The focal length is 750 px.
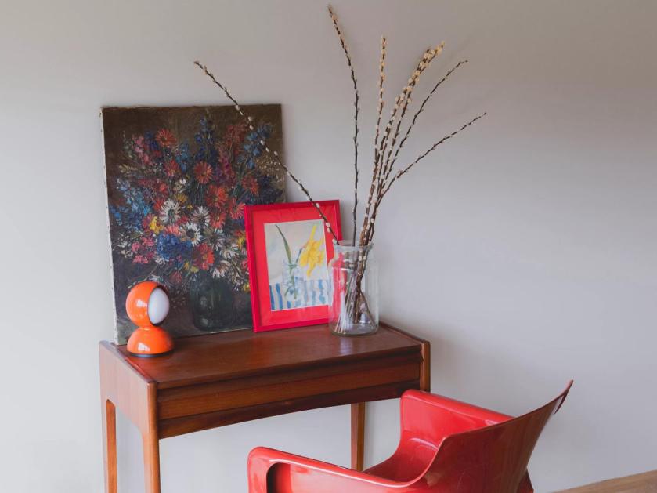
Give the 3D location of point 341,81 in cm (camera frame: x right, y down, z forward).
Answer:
(4, -51, 234)

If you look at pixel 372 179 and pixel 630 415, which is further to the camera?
pixel 630 415

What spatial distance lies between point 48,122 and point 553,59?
170 centimetres

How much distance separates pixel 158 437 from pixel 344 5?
1381 mm

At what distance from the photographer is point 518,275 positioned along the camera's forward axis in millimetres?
2704

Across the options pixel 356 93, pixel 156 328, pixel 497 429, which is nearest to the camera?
pixel 497 429

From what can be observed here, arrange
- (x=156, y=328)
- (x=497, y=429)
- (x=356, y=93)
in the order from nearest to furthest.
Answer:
(x=497, y=429)
(x=156, y=328)
(x=356, y=93)

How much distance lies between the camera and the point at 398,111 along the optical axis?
2.43 m

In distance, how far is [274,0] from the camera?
2.20 m

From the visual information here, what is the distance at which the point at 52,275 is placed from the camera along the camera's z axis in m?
2.04

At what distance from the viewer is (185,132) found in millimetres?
2102

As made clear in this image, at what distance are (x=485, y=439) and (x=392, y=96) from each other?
1.29 metres

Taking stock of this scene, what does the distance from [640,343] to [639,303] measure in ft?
0.54

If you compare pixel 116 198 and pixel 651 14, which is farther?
pixel 651 14

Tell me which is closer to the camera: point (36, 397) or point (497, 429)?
point (497, 429)

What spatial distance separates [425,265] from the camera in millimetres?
2543

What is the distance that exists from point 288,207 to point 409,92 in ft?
1.58

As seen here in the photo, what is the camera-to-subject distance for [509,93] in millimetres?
2595

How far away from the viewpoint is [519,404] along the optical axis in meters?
2.76

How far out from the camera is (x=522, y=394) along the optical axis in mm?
2768

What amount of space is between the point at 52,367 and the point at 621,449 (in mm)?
2167

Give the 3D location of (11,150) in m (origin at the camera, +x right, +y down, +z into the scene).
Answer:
(-0.82, -0.25, 1.96)

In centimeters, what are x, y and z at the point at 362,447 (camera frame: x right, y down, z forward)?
(11, 65, 243)
